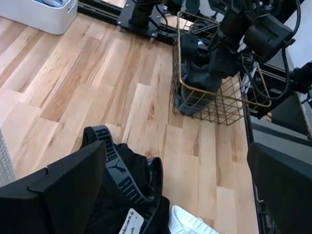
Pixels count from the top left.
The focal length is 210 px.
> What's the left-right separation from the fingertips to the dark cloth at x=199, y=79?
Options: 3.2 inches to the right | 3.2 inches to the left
3.2 inches to the right
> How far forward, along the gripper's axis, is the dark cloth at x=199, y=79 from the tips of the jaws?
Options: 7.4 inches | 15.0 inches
15.0 inches
